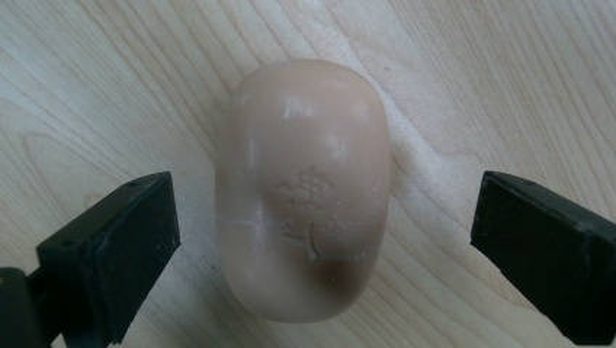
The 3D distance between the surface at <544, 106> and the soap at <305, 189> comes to 9.8 centimeters.
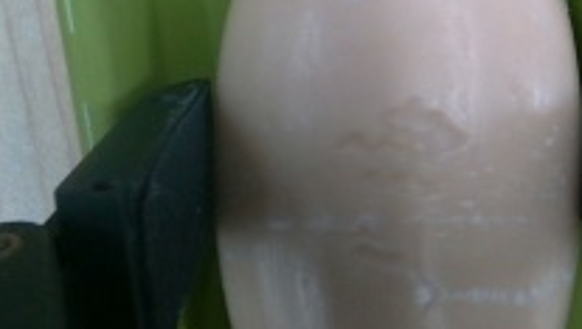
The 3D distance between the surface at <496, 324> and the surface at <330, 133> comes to 3.4 centimeters.
